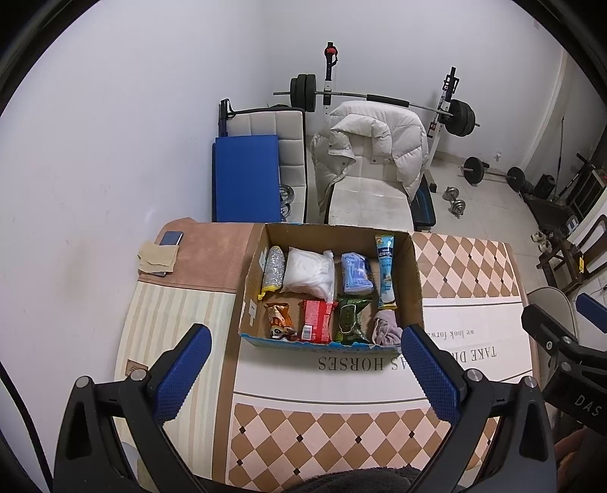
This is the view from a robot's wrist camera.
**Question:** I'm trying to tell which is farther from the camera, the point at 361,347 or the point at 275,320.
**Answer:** point at 275,320

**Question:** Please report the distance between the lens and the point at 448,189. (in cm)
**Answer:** 166.7

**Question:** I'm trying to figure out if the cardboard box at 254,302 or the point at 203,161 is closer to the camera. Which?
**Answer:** cardboard box at 254,302

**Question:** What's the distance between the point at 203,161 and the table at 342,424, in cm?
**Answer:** 100.2

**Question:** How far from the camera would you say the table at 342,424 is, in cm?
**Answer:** 38.0

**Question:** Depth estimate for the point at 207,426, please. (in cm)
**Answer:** 37.3

